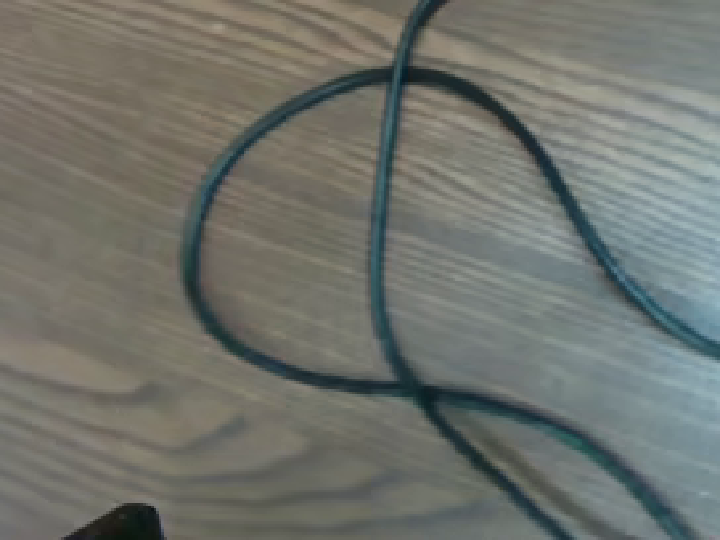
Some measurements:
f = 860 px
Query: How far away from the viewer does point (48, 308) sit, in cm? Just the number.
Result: 36.9
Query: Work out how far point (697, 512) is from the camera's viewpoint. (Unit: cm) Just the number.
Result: 28.1
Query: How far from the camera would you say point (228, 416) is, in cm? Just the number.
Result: 34.0
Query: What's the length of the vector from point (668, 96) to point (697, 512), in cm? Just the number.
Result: 14.9
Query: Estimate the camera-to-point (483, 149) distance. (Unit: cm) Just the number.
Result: 31.9
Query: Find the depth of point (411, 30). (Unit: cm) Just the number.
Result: 33.0
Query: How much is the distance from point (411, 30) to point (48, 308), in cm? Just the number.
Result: 17.9
